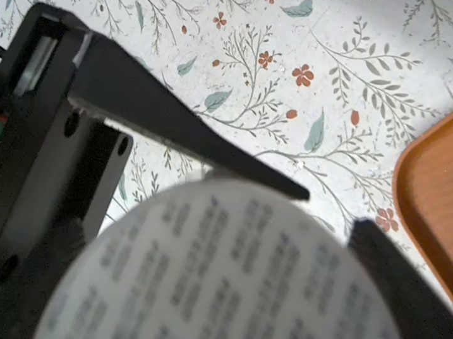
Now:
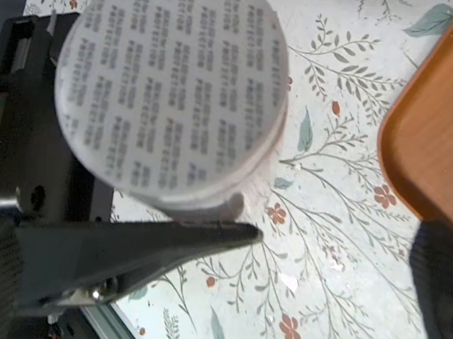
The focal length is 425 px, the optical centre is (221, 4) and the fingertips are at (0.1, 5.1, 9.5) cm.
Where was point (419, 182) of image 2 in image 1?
[428, 218]
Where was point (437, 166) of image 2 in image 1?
[452, 208]
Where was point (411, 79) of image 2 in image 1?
[448, 114]
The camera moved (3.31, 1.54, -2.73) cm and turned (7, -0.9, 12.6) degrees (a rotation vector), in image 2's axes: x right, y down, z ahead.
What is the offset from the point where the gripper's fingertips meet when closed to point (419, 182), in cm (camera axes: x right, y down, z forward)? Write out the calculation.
Same point in image 1: (428, 218)
Lens distortion: small
Corrected for the turn = (428, 218) rotated by (-7, 0.9, -12.6) degrees = (501, 233)
Shift in x = 501 − 419 = 82 px
Pixels from centre = 501 − 221 = 280 px
Depth = (focal length × move right − pixels from centre × move ahead) ÷ shift = (425 × 3.31 − 280 × (-2.73)) ÷ 82 = (1406.75 − (-764.4)) ÷ 82 = 2171.15 ÷ 82 = 26.5 cm
Right of the camera ≈ 12.3 cm
Down from the camera ≈ 10.4 cm
Offset = (right, down, depth) − fingertips = (12.3, 10.4, 26.5) − (0.1, 5.1, 9.5) = (12.2, 5.3, 17.0) cm
Would closing now pinch that exact spot? no
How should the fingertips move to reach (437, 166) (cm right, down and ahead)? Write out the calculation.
Same point in image 1: (452, 208)
Lens distortion: small
Corrected for the turn = (452, 208) rotated by (-7, 0.9, -12.6) degrees = (523, 216)
Shift in x = 523 − 437 = 86 px
Pixels from centre = 523 − 221 = 302 px
Depth = (focal length × move right − pixels from centre × move ahead) ÷ shift = (425 × 3.31 − 302 × (-2.73)) ÷ 86 = (1406.75 − (-824.46)) ÷ 86 = 2231.21 ÷ 86 = 25.9 cm
Right of the camera ≈ 13.2 cm
Down from the camera ≈ 9.3 cm
Offset = (right, down, depth) − fingertips = (13.2, 9.3, 25.9) − (0.1, 5.1, 9.5) = (13.1, 4.2, 16.4) cm
Would closing now pinch that exact spot? no
